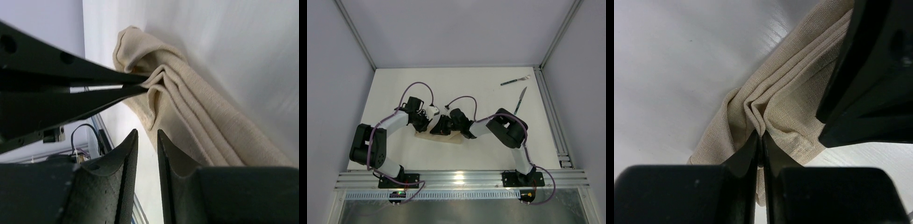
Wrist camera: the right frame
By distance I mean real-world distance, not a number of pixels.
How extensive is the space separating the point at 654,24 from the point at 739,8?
59 mm

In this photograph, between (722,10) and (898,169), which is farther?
(898,169)

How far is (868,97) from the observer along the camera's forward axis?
0.238ft

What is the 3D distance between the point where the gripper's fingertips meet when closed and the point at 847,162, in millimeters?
97

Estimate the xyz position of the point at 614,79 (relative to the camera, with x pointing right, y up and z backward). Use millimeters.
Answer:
(-113, 26, -136)

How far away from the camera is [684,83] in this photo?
14.1 cm

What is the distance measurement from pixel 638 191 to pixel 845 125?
9.1 centimetres

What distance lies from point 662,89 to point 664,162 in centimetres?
7.0

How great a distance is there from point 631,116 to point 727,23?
0.356 feet

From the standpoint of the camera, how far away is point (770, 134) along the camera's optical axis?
14.1 centimetres

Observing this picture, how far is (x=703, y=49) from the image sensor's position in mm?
132

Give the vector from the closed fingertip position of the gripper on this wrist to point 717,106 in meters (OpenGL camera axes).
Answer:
(-0.035, 0.024, 0.000)

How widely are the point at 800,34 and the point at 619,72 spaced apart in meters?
0.14

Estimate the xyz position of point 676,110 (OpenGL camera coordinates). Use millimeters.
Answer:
(-71, 2, -149)

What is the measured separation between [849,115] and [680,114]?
127 mm

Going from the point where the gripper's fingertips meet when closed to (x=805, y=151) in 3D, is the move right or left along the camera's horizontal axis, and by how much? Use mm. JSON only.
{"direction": "right", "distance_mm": 39}

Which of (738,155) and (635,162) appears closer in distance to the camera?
(738,155)

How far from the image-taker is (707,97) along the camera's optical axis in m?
0.15

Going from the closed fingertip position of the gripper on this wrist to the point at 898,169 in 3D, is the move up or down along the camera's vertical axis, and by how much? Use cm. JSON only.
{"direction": "down", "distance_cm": 4.0}

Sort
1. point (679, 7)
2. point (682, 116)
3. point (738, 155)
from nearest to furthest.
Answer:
point (738, 155), point (679, 7), point (682, 116)

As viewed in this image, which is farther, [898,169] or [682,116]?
[898,169]

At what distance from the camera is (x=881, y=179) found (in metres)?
0.03

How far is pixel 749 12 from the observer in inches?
4.89

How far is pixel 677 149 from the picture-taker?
163mm

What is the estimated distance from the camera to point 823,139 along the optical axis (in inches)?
4.38

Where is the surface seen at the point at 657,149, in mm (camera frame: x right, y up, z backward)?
(-95, -33, -162)

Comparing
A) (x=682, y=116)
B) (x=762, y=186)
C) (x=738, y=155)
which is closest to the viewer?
(x=738, y=155)
